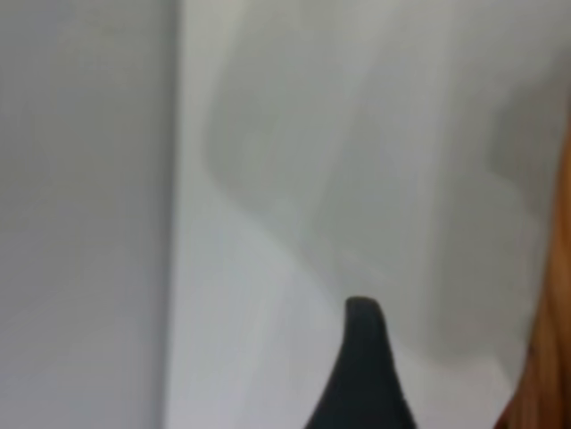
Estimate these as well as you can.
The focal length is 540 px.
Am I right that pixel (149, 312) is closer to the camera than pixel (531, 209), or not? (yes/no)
No.

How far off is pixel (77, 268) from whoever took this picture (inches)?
12.1 inches.

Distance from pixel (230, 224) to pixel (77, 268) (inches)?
3.5 inches.

